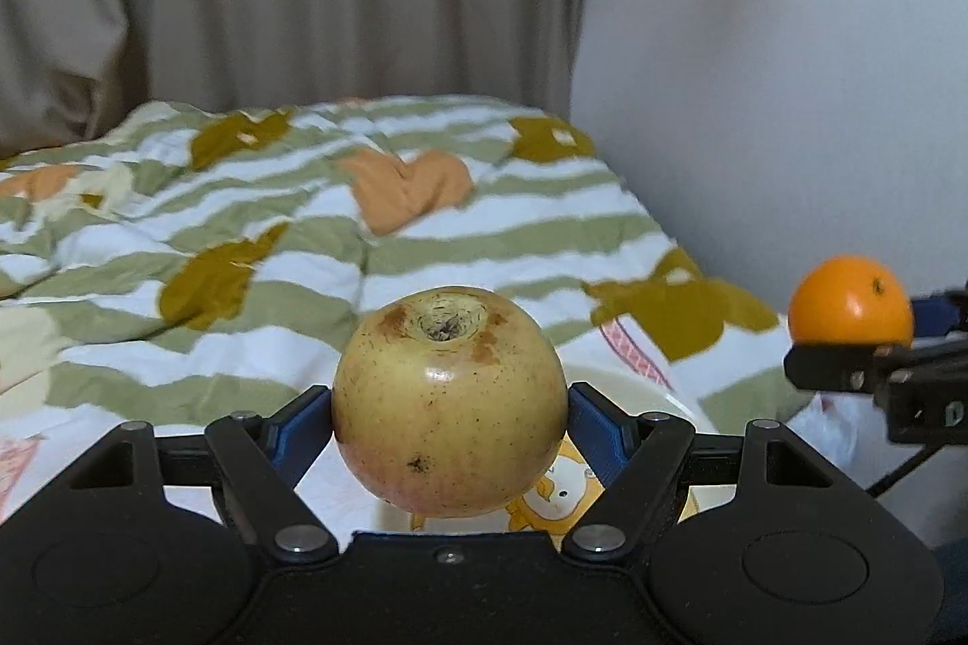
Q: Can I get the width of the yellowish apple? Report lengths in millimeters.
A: About 64 mm.
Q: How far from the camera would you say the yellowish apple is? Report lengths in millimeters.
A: About 118 mm.
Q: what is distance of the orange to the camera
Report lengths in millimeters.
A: About 145 mm.
